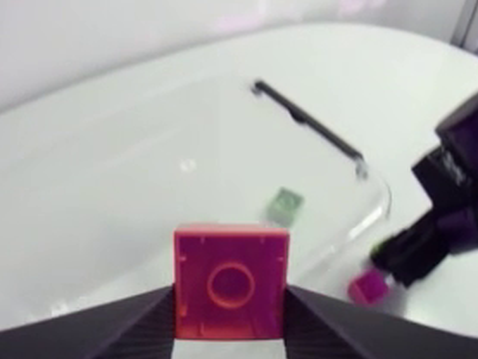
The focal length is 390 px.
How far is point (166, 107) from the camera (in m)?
0.305
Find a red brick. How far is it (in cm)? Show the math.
Position in the image: (232, 277)
Opposite edges: (173, 283), (285, 283)
Span in the image = 285 − 173 = 112 px
Actual span ≈ 3.0 cm
Depth = focal length × actual span / span in the image = 390 × 3.0 / 112 = 10.4 cm
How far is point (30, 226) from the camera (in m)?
0.282
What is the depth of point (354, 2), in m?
0.837
